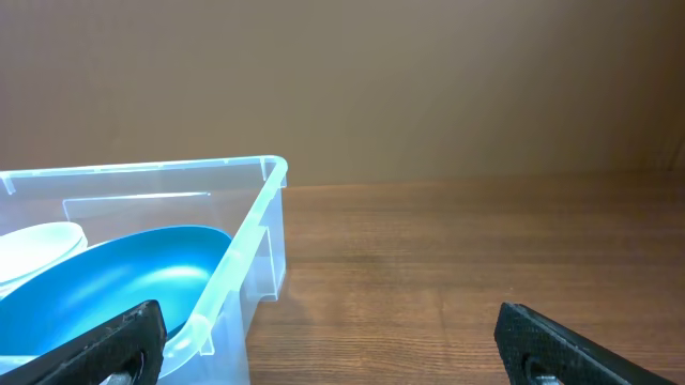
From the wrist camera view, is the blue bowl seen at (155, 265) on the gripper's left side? Yes.
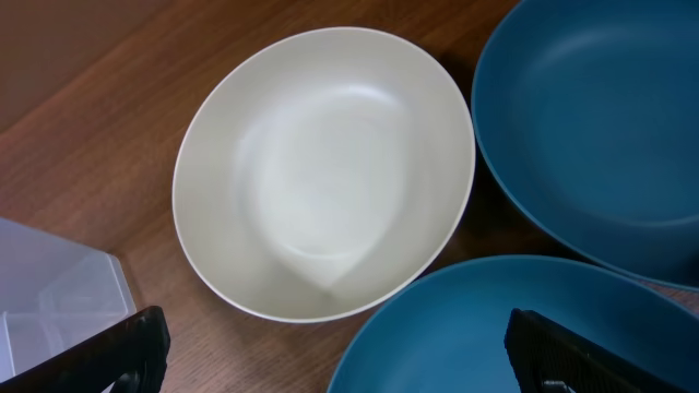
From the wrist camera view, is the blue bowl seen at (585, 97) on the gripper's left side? No.
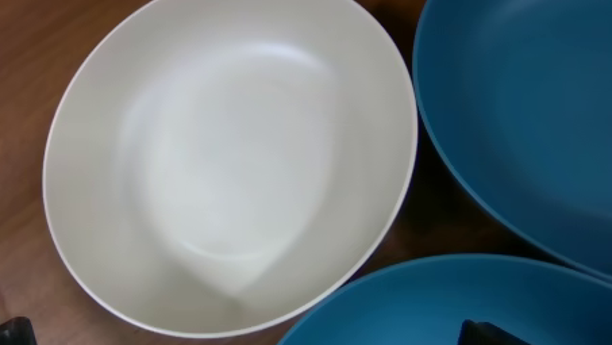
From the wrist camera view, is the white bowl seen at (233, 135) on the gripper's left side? Yes.
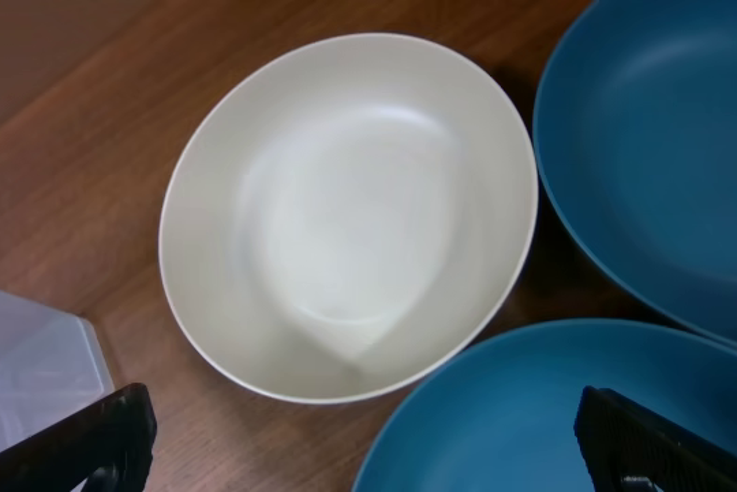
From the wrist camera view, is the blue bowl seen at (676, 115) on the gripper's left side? No.
